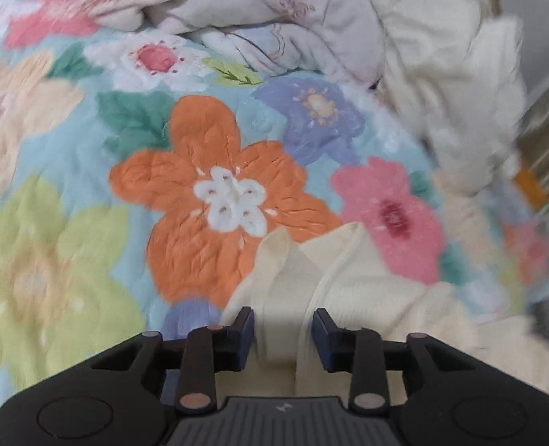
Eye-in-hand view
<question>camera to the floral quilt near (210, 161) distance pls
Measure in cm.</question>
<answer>Close to 21.2 cm.</answer>
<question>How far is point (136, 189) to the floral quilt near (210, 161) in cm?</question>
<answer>Looks like 6.1 cm.</answer>
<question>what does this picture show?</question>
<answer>a black gripper is at the bottom of the view by some crumpled cream fabric, which lies on a light blue quilted cover with big colorful flowers, and there's more pale fabric toward the top.</answer>
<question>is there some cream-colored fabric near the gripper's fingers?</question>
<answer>yes, a bunched-up piece of cream fabric is right by the gripper's fingers.</answer>
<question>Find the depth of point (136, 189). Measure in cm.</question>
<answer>Depth: 17.2 cm.</answer>
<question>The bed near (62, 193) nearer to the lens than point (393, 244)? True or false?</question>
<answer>true</answer>
